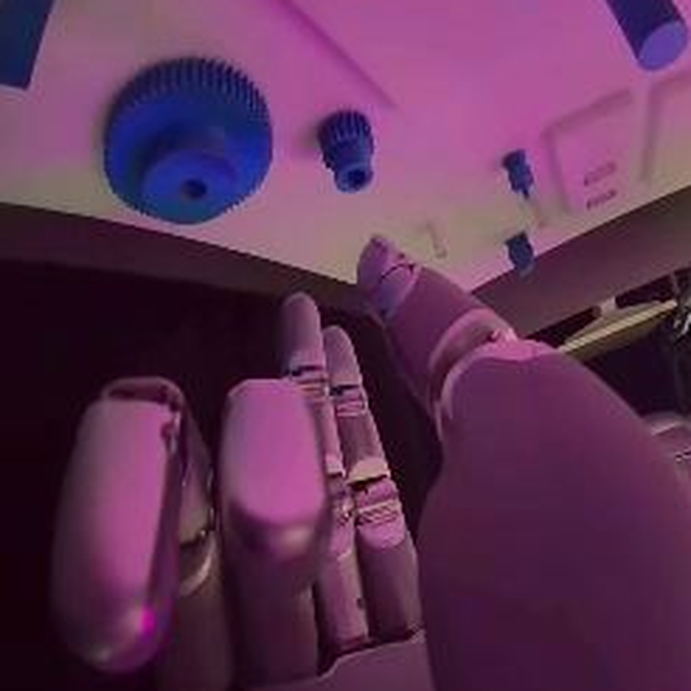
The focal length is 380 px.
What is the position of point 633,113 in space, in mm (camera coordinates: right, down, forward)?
(145, -109, 152)

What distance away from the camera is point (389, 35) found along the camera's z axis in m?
0.12

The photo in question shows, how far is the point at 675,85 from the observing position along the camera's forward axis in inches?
5.21

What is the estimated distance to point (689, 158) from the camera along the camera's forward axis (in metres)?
0.19

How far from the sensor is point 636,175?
20.7 cm

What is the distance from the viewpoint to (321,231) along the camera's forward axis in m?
0.22

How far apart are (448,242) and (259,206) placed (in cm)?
14.4

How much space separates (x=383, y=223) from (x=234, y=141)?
117 millimetres

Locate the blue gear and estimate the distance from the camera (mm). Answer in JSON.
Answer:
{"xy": [186, 139], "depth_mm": 116}

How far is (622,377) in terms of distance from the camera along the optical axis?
1.98 meters

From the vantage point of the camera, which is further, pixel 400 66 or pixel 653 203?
pixel 653 203

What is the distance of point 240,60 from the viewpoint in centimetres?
11.5

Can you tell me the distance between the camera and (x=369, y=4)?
10.6 centimetres

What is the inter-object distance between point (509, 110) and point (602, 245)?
260mm

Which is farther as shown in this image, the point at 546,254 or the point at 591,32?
the point at 546,254

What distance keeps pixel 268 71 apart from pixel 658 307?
1.69m

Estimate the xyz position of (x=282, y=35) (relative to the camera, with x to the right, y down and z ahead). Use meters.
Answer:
(-0.024, -0.080, 0.111)

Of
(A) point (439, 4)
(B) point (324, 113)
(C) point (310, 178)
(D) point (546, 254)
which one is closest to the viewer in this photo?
(A) point (439, 4)
